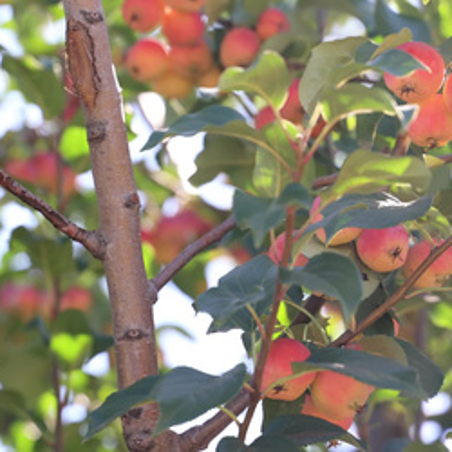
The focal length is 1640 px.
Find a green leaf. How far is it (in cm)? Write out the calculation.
Position in the image: (170, 396)
Edge pixels: (89, 416), (244, 378)
Size in the image = sqrt((244 - 89)^2 + (416 - 378)^2) = 160 px
True size: about 9.1 cm
Distance = focal length * true size / size in the image = 1640 * 9.1 / 160 = 93.3 cm
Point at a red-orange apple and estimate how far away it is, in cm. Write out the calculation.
Position in the image: (418, 76)
Edge pixels: (402, 98), (434, 49)
Size in the image = sqrt((434 - 402)^2 + (98 - 49)^2) = 59 px
True size: about 3.9 cm
Distance = focal length * true size / size in the image = 1640 * 3.9 / 59 = 108.4 cm
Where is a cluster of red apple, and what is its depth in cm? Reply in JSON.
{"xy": [382, 250], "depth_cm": 107.1}
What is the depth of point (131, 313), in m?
1.050
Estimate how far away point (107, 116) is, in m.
1.071
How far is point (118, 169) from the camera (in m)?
1.071
